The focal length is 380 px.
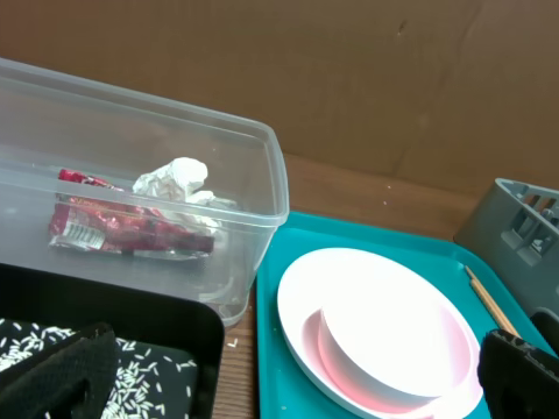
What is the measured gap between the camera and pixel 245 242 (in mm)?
259

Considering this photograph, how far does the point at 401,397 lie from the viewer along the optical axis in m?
0.239

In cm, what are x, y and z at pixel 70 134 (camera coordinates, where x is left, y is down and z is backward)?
(21.0, -7.6, -39.1)

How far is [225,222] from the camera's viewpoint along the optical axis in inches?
9.68

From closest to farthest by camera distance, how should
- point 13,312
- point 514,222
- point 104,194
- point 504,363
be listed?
point 504,363, point 104,194, point 13,312, point 514,222

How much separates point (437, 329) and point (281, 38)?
1.416 ft

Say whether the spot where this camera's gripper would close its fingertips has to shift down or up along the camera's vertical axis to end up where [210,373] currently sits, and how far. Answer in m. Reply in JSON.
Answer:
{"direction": "down", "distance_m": 0.070}

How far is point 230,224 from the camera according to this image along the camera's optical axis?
24.6 centimetres

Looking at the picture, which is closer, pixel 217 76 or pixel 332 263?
pixel 332 263

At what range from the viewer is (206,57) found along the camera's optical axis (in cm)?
54.3

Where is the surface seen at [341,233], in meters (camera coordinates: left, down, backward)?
(-0.076, 0.029, -0.453)

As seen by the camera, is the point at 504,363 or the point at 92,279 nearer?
the point at 504,363

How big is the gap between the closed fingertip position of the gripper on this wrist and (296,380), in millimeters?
205

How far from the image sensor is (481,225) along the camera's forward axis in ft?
1.634

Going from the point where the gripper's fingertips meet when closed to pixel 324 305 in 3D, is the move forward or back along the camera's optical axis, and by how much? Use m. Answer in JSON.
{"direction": "forward", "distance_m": 0.183}

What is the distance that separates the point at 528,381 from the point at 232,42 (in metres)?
0.545

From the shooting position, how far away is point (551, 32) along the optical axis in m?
0.545

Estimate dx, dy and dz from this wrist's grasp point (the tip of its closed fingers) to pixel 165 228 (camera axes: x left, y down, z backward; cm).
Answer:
(7.7, -2.2, -15.1)

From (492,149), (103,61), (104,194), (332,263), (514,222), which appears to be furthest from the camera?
(492,149)

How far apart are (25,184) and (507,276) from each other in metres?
0.492

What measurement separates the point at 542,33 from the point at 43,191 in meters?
0.673

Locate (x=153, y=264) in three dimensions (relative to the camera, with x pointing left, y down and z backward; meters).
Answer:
(0.085, 0.038, -0.262)

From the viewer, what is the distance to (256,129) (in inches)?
15.31

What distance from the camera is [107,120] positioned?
1.265ft

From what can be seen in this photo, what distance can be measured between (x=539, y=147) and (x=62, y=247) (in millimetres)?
741

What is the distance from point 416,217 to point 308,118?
0.750 feet

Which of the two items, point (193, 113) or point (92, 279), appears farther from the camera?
point (193, 113)
